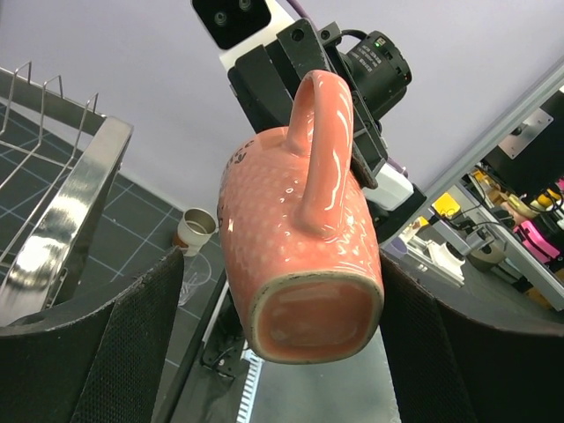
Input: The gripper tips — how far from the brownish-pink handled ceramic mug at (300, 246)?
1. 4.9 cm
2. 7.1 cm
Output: 1
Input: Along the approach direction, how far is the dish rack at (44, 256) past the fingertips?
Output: 1.4 cm
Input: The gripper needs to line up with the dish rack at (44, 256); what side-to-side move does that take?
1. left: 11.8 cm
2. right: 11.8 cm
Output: 1
